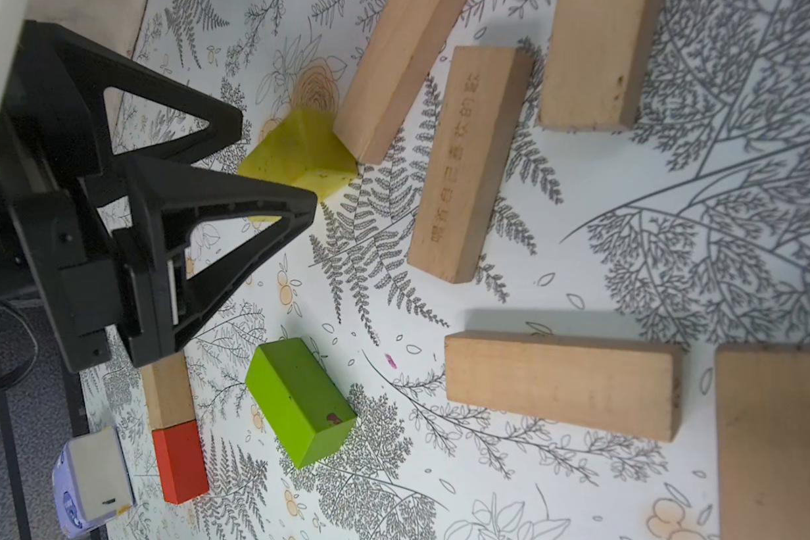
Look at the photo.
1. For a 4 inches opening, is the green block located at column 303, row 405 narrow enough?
yes
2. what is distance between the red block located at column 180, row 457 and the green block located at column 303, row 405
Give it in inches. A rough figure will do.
approximately 8 inches
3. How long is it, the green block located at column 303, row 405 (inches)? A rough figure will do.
approximately 3 inches
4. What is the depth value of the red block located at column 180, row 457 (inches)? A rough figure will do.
approximately 15 inches
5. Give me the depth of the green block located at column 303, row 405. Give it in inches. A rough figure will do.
approximately 9 inches
